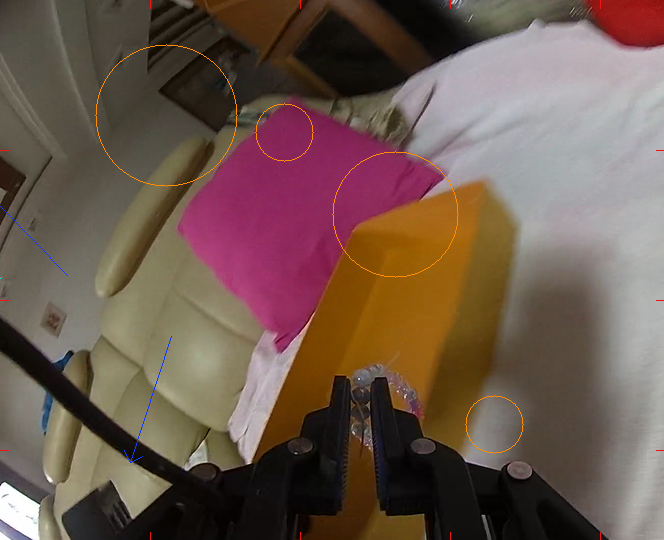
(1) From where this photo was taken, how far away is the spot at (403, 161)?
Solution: Approximately 46 cm.
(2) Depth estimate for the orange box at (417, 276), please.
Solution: The orange box at (417, 276) sits about 34 cm away.
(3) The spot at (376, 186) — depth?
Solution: Somewhere near 45 cm.
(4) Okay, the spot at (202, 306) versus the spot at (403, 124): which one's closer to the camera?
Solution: The spot at (403, 124) is nearer the lens.
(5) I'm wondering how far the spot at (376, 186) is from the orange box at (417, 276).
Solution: approx 18 cm
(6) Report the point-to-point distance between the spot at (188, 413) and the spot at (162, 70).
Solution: They're about 492 cm apart.
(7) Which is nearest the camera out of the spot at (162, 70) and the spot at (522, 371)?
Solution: The spot at (522, 371) sits closer.
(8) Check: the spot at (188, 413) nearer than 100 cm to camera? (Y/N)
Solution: Y
